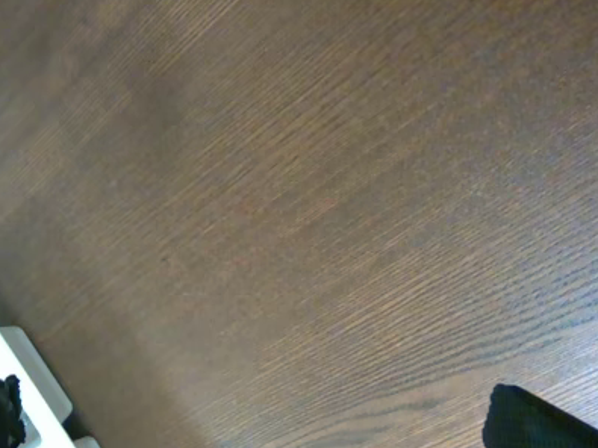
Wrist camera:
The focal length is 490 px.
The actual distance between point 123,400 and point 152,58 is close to 24.7 centimeters.
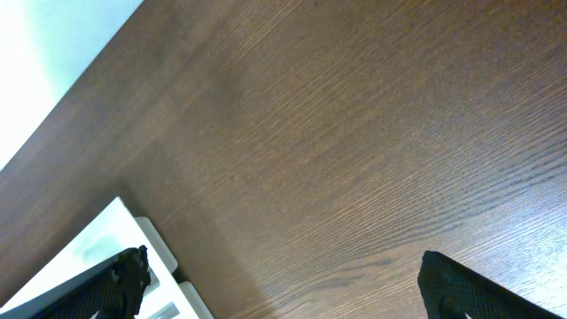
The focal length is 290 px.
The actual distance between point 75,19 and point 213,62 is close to 17.6 centimeters.
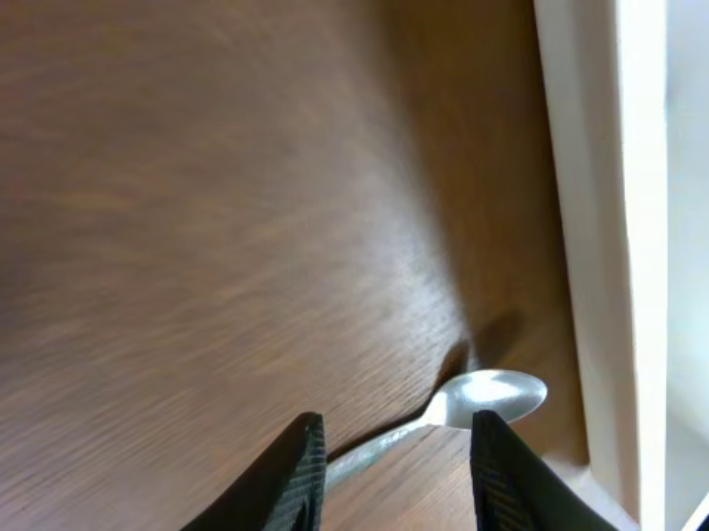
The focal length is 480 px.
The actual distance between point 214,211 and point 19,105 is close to 4.3 centimeters.
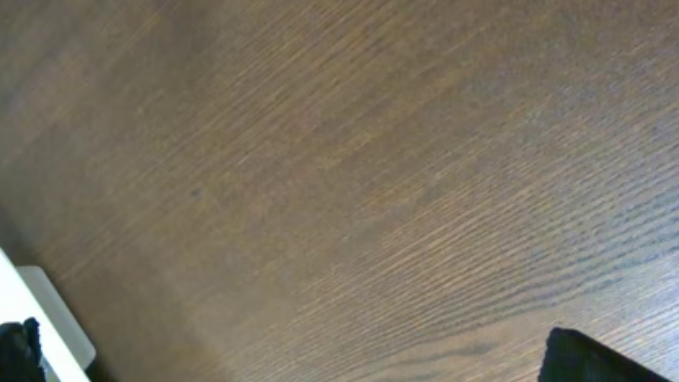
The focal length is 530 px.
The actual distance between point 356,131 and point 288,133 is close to 4.2 centimeters.
